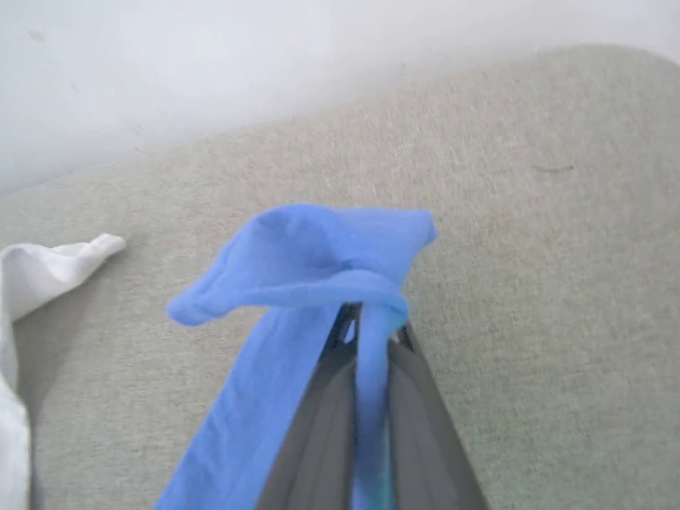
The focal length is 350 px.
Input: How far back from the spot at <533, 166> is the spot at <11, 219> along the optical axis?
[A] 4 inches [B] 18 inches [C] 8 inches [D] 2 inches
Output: [A]
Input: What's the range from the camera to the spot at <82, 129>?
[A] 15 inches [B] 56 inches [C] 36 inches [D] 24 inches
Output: [A]
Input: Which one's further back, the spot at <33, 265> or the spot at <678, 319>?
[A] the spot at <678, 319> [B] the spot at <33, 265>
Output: [B]
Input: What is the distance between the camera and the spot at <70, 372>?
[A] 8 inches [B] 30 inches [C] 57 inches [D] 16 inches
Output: [A]
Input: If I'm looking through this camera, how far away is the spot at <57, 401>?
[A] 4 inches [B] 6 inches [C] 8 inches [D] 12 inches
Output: [C]
